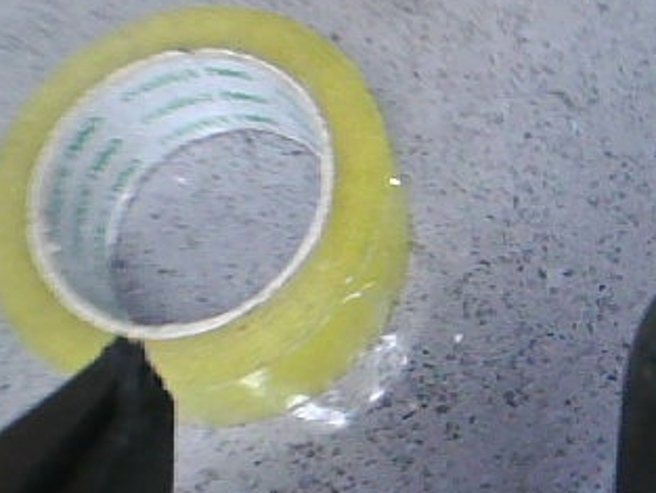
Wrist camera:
From the lens, the spot at pixel x=281, y=252 is about 32 cm away.
The 3D distance between the spot at pixel x=627, y=122 and the spot at pixel x=445, y=345 comes to 9 cm.
The range from the camera to the spot at pixel x=445, y=345 is 29 cm.
The depth of the spot at pixel x=627, y=122 is 30 cm.
A straight line from the spot at pixel x=464, y=152 to the spot at pixel x=130, y=468 would be 22 cm long.
Seen from the camera, the spot at pixel x=470, y=187 lies at a depth of 31 cm.
